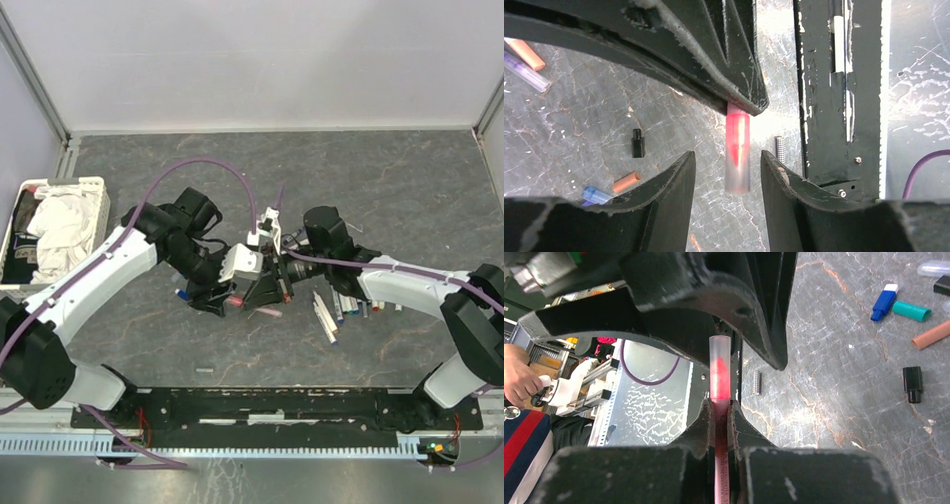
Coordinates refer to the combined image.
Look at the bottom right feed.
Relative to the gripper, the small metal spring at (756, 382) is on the right.
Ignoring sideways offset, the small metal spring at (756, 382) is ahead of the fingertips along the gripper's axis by 0.12 meters.
